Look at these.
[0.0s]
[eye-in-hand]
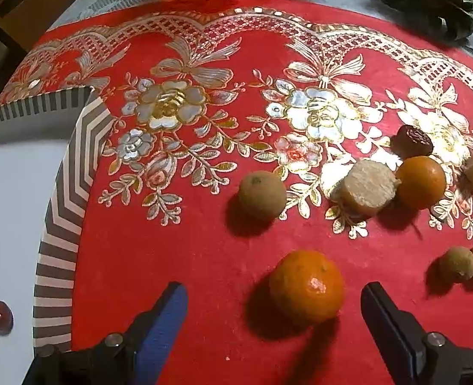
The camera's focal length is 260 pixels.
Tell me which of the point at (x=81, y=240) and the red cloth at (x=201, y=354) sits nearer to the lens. The red cloth at (x=201, y=354)
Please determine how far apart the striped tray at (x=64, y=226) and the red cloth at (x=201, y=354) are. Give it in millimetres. 103 millimeters
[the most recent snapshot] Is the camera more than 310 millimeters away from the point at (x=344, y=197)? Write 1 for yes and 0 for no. 0
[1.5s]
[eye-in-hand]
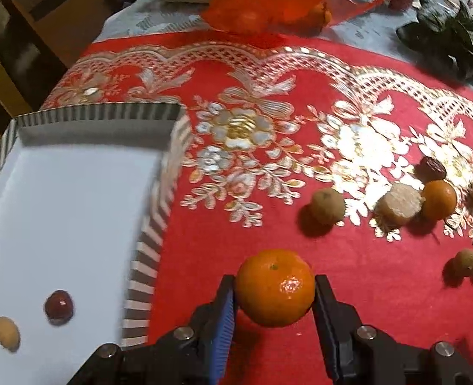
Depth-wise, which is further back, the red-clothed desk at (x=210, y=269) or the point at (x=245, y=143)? The point at (x=245, y=143)
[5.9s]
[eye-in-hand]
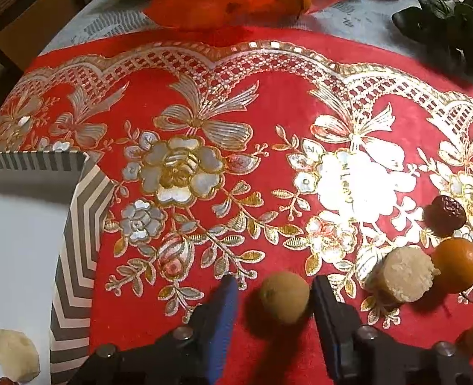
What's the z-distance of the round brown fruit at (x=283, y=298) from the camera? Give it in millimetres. 105 millimeters
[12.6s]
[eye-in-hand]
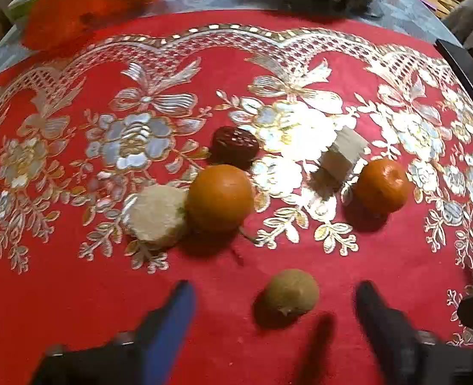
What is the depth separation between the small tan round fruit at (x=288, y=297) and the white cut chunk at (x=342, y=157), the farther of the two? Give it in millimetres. 26 millimeters
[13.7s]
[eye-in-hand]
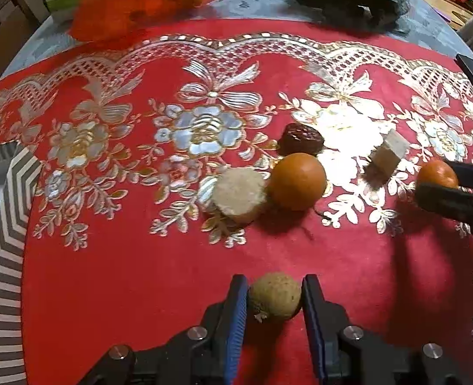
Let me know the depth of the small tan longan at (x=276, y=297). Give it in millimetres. 103 millimeters
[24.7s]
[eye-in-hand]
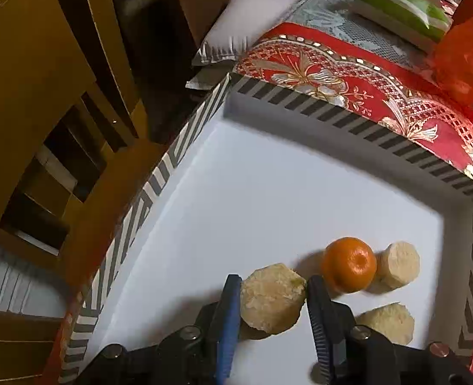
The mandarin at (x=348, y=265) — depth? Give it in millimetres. 127 millimeters
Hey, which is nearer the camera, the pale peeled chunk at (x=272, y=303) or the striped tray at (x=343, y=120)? The pale peeled chunk
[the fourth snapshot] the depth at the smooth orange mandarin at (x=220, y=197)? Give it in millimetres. 118 millimeters
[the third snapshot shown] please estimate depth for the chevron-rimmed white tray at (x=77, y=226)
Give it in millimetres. 112 millimeters
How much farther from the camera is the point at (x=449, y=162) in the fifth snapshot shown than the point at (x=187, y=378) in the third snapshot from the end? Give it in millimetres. 30 millimeters
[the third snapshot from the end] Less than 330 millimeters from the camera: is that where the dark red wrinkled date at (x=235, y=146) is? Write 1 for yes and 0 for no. 1
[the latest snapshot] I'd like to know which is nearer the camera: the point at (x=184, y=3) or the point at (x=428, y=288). The point at (x=428, y=288)
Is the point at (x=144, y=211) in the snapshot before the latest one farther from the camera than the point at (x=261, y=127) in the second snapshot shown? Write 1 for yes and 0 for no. 0
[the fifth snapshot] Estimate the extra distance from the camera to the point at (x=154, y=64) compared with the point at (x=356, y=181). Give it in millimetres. 58 millimeters
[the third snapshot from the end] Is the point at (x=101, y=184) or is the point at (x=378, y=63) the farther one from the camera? The point at (x=378, y=63)
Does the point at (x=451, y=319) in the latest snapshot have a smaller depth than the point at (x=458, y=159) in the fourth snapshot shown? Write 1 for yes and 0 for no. 1
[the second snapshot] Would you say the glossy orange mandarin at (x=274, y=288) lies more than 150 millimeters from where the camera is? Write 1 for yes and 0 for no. 0
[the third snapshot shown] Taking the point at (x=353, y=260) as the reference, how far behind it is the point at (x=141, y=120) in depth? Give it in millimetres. 47 millimeters
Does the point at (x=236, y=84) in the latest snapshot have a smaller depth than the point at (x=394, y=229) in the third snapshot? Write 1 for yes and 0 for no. 0
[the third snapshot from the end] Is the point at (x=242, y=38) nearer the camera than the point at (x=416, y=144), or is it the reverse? The point at (x=416, y=144)
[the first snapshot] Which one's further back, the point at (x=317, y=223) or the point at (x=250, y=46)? The point at (x=250, y=46)
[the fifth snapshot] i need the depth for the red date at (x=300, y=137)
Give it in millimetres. 166 millimeters
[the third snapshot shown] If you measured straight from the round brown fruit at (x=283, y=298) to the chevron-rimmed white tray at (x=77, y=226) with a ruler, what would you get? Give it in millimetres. 104 millimeters
